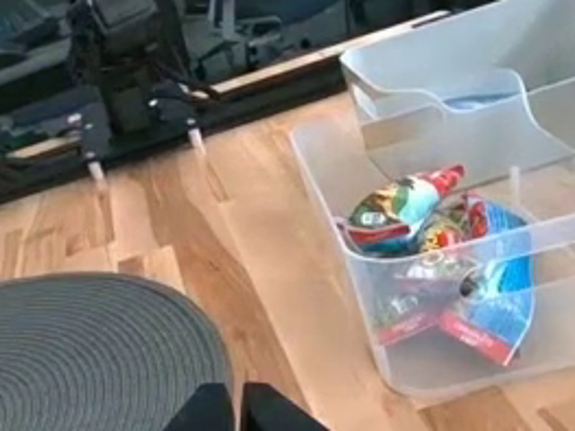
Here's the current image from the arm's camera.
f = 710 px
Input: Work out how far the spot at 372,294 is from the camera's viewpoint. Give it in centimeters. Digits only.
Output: 32.1
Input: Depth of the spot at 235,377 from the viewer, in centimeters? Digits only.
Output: 37.9
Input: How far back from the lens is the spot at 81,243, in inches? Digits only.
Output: 22.8
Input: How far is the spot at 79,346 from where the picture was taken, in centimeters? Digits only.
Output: 43.6
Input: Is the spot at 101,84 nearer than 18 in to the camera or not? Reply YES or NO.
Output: NO
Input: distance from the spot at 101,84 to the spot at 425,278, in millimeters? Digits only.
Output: 467
